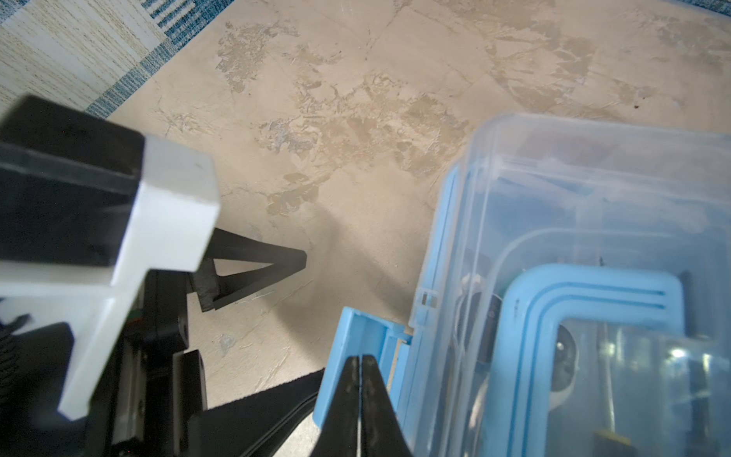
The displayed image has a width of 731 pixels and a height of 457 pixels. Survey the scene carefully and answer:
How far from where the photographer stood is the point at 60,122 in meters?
0.061

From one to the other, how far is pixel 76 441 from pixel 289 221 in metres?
0.193

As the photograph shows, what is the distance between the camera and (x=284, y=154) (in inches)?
11.63

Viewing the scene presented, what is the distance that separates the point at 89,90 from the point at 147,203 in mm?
526

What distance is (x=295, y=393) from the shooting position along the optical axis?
0.384 feet

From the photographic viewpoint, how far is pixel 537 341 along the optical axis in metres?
0.095

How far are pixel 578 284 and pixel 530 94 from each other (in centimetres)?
24.0

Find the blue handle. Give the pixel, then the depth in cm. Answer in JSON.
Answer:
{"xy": [589, 289], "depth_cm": 9.6}

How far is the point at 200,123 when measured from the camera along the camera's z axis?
33.4 centimetres

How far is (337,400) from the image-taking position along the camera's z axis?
0.073 m

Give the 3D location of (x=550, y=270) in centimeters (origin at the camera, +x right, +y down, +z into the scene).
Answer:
(6.9, 1.5, 10.0)

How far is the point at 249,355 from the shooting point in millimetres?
233

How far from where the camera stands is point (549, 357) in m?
0.093

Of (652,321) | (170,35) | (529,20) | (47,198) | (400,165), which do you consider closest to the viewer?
(47,198)

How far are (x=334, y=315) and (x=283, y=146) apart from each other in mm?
186

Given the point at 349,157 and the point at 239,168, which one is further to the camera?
the point at 239,168

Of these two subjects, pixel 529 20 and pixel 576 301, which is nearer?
pixel 576 301

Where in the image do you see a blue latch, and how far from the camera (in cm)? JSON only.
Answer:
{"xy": [364, 338], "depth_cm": 13.3}

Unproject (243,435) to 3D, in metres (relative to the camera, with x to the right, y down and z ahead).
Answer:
(-0.045, 0.072, 0.097)
